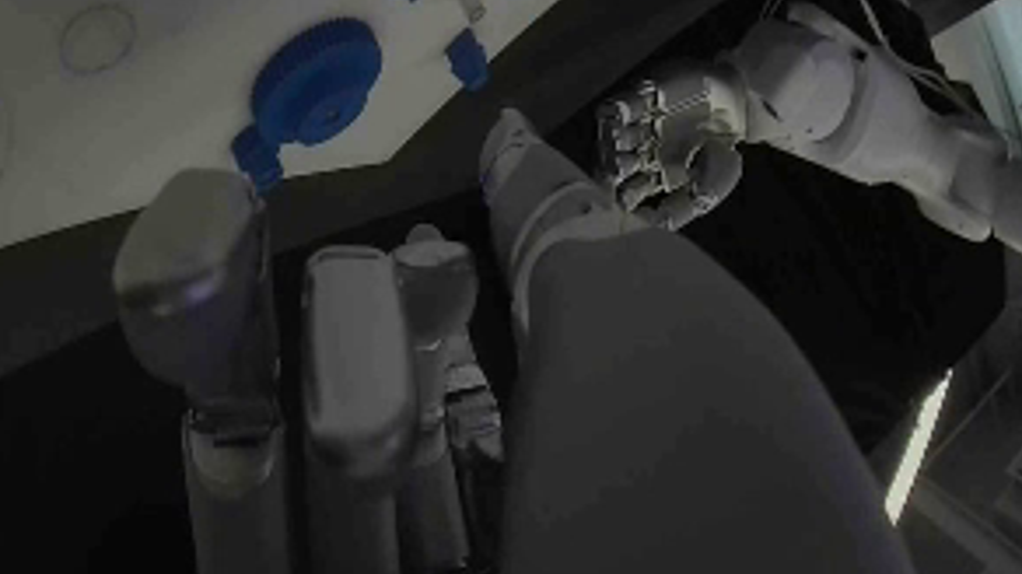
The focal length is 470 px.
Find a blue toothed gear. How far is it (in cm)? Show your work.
Pixel: (316, 85)
Edge pixels: (263, 137), (369, 30)
Apparent span = √((369 - 263)² + (137 - 30)²) = 151 px
Real span ≈ 5.7 cm
Distance = focal length · real span / apparent span = 470 · 5.7 / 151 = 17.7 cm
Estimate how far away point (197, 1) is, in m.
0.11
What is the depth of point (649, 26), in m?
0.48
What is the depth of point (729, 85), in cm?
36.5
